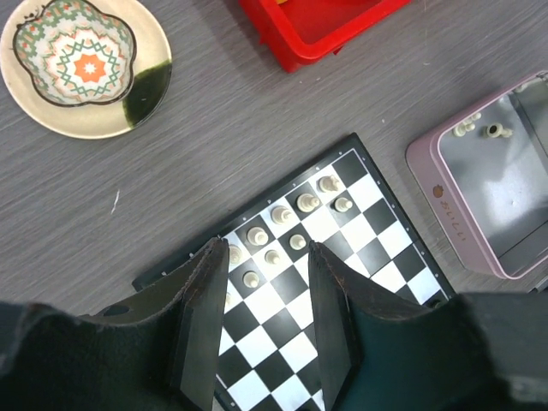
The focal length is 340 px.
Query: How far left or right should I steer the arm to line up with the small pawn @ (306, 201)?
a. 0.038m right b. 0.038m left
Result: a.
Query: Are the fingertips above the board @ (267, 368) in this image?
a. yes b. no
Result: a.
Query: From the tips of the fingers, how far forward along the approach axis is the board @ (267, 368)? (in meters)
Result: 0.011m.
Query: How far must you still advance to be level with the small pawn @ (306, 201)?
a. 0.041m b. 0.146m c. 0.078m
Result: b.
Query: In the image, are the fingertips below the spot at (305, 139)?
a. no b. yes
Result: b.
